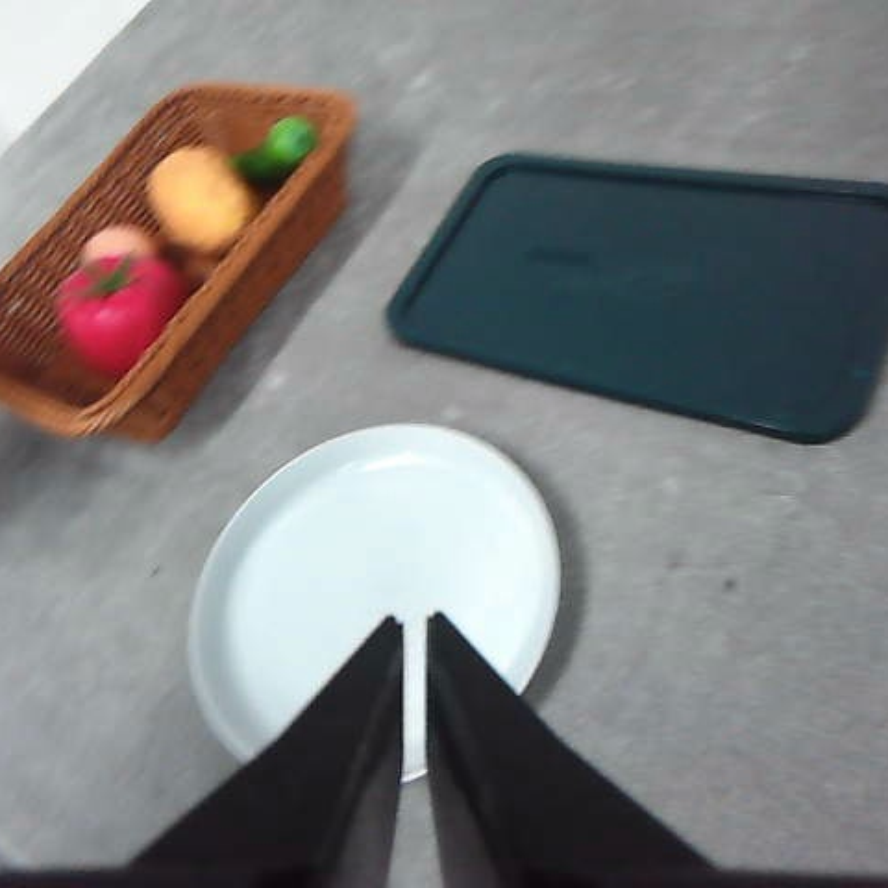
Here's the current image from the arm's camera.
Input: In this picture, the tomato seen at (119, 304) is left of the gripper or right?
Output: left
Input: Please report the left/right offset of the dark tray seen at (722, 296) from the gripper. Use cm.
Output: 16.3cm to the right
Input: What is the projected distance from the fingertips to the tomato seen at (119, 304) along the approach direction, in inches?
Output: 15.7in
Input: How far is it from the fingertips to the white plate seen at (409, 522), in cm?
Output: 30.4cm
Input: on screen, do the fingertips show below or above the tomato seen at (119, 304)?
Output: below
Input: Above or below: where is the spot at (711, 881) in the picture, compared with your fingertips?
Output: below
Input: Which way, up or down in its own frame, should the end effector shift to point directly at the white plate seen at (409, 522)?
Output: down
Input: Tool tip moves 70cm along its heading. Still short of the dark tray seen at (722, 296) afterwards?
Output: no
